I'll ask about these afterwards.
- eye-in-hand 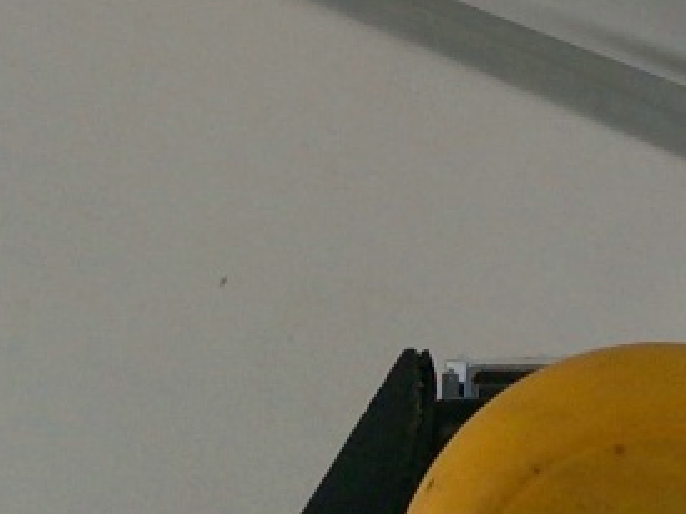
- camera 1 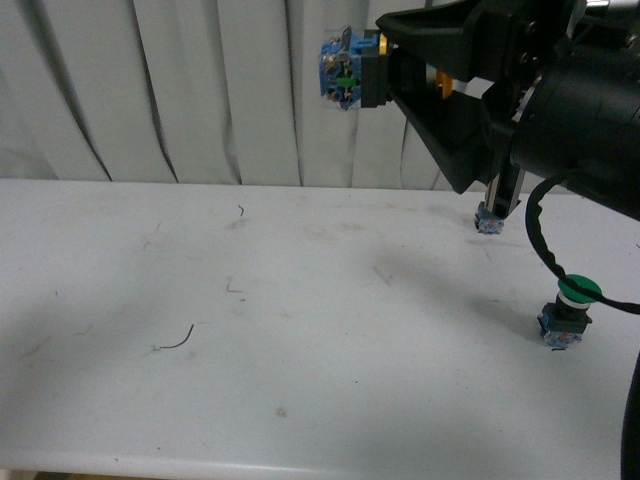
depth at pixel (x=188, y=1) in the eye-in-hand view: 81.7 centimeters.
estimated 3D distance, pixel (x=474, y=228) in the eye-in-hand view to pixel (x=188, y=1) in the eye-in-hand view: 29.9 centimeters.
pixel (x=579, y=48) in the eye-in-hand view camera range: 83.6 centimeters.
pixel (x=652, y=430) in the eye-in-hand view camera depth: 6.6 centimeters.
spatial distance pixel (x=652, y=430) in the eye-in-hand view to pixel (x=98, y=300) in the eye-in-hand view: 76.2 centimeters.
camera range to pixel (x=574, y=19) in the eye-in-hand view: 80.0 centimeters.
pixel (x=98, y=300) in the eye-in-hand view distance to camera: 80.0 centimeters.
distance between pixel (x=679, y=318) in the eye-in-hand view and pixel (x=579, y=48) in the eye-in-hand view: 24.6 centimeters.
